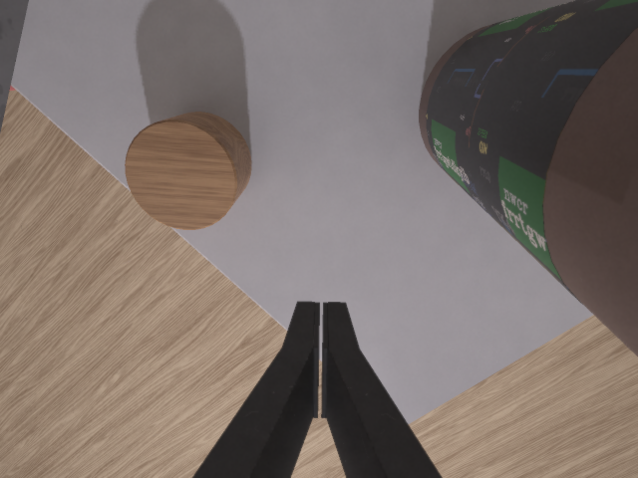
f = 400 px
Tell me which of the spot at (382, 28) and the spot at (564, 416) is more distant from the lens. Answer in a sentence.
The spot at (564, 416) is further away.
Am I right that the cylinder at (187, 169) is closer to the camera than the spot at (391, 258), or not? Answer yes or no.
Yes
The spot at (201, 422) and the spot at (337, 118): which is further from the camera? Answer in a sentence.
The spot at (201, 422) is more distant.
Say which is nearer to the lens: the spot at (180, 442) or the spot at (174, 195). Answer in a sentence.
The closer one is the spot at (174, 195).
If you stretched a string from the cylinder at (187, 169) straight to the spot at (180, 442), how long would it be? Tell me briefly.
Roughly 1.250 m in a straight line.
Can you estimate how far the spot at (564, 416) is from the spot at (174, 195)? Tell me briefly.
1.263 m or so.
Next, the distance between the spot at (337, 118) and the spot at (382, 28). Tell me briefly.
About 0.036 m apart.
